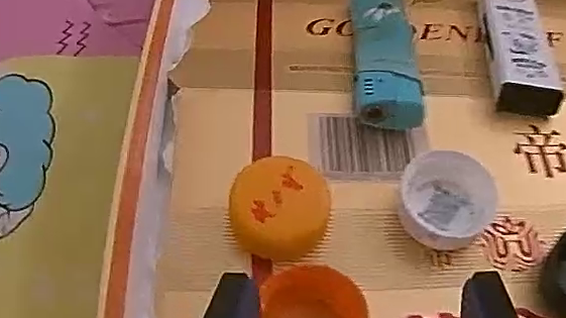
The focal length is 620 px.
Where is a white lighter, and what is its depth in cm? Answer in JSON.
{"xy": [517, 46], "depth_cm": 23.6}
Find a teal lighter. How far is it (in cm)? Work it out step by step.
Location: (380, 68)
Endpoints: (353, 59), (416, 55)
Size in the image = sqrt((416 - 353)**2 + (59 - 55)**2) = 63 px
Physical size ~ 2.2 cm
Distance from the camera = focal length * physical size / size in the image = 620 * 2.2 / 63 = 21.7 cm
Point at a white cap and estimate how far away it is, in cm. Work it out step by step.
Location: (448, 209)
Endpoints: (408, 163), (481, 232)
Size in the image = sqrt((481 - 408)**2 + (232 - 163)**2) = 100 px
Physical size ~ 3.1 cm
Distance from the camera = focal length * physical size / size in the image = 620 * 3.1 / 100 = 19.2 cm
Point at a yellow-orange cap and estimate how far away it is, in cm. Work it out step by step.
Location: (278, 204)
Endpoints: (228, 209), (331, 209)
Size in the image = 331 - 228 = 103 px
Physical size ~ 2.9 cm
Distance from the camera = focal length * physical size / size in the image = 620 * 2.9 / 103 = 17.5 cm
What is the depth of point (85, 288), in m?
0.163
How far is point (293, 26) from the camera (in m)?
0.248
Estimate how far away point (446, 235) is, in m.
0.177
